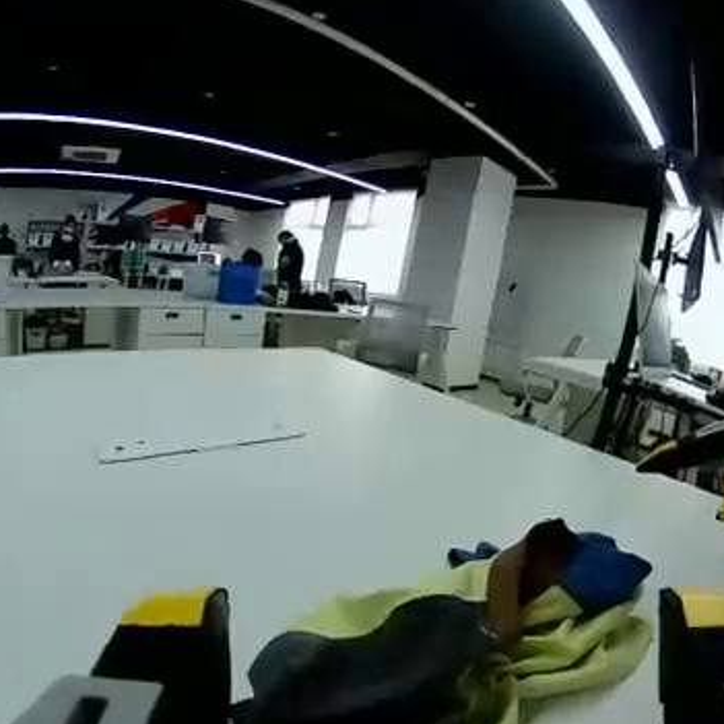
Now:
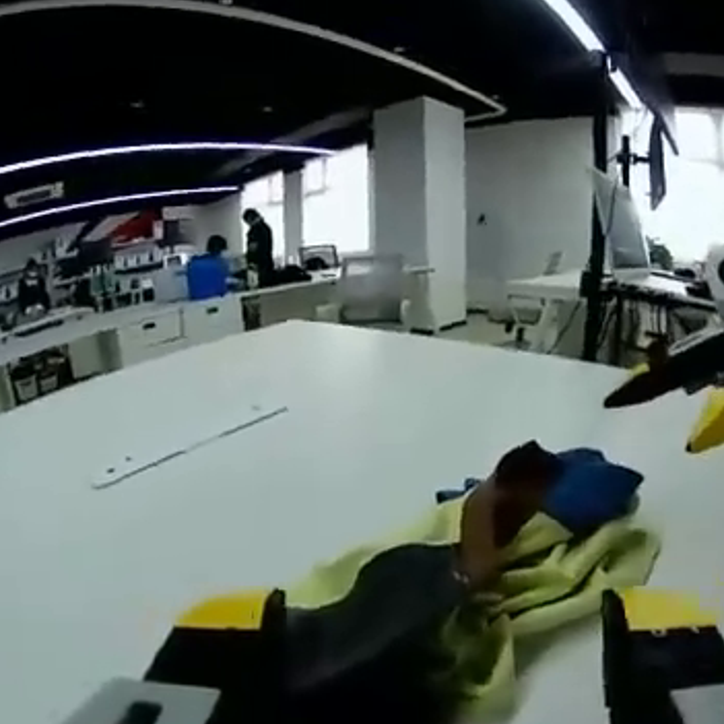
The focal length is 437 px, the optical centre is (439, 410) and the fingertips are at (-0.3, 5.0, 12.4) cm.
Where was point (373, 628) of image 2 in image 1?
[401, 668]
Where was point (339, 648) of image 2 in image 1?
[364, 682]
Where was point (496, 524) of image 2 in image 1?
[519, 590]
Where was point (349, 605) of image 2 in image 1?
[376, 641]
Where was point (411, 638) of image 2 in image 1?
[436, 683]
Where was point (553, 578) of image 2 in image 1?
[559, 649]
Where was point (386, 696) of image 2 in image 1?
out of view
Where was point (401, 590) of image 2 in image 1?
[433, 637]
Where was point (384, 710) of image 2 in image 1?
out of view
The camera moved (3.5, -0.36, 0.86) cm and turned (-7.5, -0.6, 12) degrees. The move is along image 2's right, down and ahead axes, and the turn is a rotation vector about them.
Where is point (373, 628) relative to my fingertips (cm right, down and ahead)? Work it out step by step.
Match in image 1: (401, 668)
Lens distortion: too large to triangulate
Depth: about 16.5 cm
Right of the camera: about -2.8 cm
Down from the camera: about 9.2 cm
From the fingertips = (right, down, depth) - fingertips = (-2.8, 9.2, 16.5) - (-0.3, 5.0, 12.4) = (-2.5, 4.2, 4.1) cm
Would closing now pinch that exact spot? no
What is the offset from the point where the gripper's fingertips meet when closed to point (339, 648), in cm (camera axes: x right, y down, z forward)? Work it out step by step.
Match in image 1: (364, 682)
Lens distortion: too large to triangulate
Depth: about 15.5 cm
Right of the camera: about -4.1 cm
Down from the camera: about 9.7 cm
From the fingertips = (right, down, depth) - fingertips = (-4.1, 9.7, 15.5) - (-0.3, 5.0, 12.4) = (-3.8, 4.7, 3.1) cm
Would closing now pinch that exact spot? no
